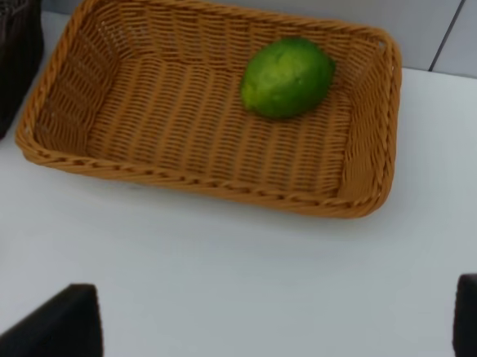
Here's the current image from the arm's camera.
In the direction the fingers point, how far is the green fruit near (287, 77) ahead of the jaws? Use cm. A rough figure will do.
34
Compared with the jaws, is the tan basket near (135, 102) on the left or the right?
left
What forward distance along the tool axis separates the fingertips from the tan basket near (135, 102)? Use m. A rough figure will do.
0.38
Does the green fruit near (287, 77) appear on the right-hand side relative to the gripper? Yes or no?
Yes.
